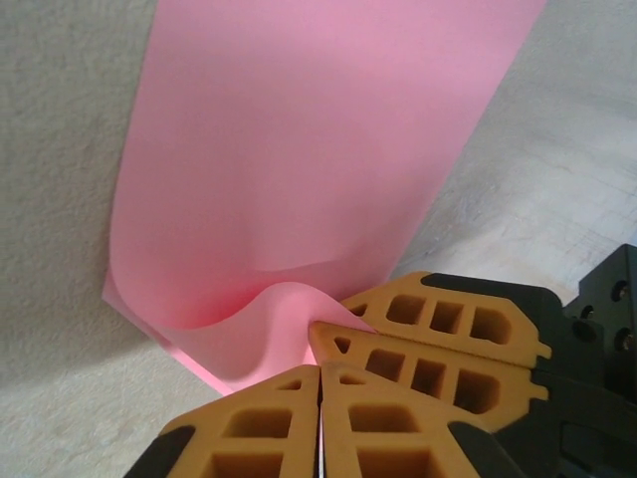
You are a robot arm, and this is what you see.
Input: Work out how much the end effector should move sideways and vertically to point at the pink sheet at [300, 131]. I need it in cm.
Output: Left: 0.4 centimetres, up: 5.5 centimetres.
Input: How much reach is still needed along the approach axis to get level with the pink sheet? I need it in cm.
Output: ~1.8 centimetres.
